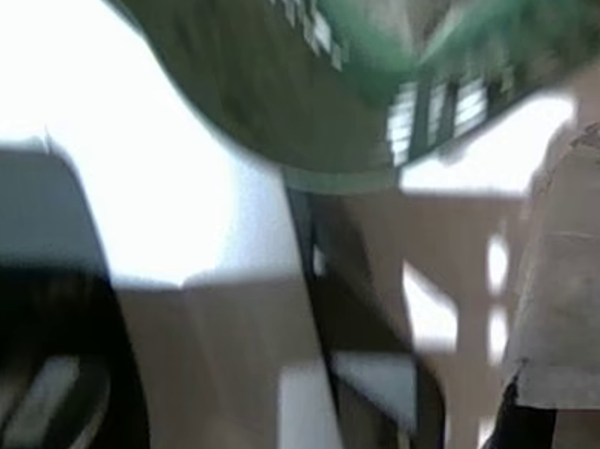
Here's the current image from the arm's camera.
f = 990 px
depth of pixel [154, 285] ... 50.4cm
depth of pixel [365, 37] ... 69.6cm
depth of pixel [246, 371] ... 51.2cm
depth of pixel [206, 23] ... 47.1cm
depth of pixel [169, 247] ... 49.7cm
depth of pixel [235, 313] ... 50.4cm
